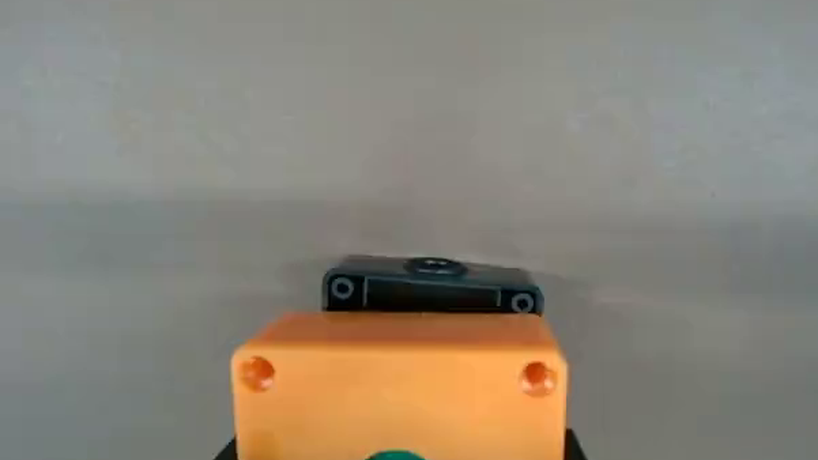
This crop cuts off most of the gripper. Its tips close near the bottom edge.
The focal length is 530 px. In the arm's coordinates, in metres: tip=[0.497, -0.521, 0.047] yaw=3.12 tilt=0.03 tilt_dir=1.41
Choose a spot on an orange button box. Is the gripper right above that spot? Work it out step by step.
Orange button box: at (395, 398)
Spot straight below the gripper: (409, 441)
Error right in the image ≈ -0.002 m
Error up in the image ≈ 0.026 m
Image right, in the arm's axes = (cos(yaw), sin(yaw)) = (cos(3.12), sin(3.12)) = (-1.000, 0.022)
Image up, in the arm's axes = (-sin(yaw), cos(yaw)) = (-0.022, -1.000)
Move = error right * image right + error up * image up = -0.002 * (-1.000, 0.022) + 0.026 * (-0.022, -1.000) = (0.001, -0.026) m
Target = tip + move = (0.497, -0.521) + (0.001, -0.026) = (0.498, -0.547) m
Distance to move = sqrt(0.001^2 + (-0.026)^2) = 0.026 m
Lined up (within 0.02 m)? 0.026 >= 0.02, so no
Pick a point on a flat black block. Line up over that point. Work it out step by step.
Flat black block: at (434, 286)
Spot straight below the gripper: (409, 441)
Error right in the image ≈ 0.007 m
Error up in the image ≈ 0.043 m
Image right, in the arm's axes = (cos(yaw), sin(yaw)) = (cos(3.12), sin(3.12)) = (-1.000, 0.022)
Image up, in the arm's axes = (-sin(yaw), cos(yaw)) = (-0.022, -1.000)
Move = error right * image right + error up * image up = 0.007 * (-1.000, 0.022) + 0.043 * (-0.022, -1.000) = (-0.008, -0.043) m
Target = tip + move = (0.497, -0.521) + (-0.008, -0.043) = (0.489, -0.564) m
Distance to move = sqrt((-0.008)^2 + (-0.043)^2) = 0.044 m
Lined up already (within 0.02 m)? 0.044 >= 0.02, so no
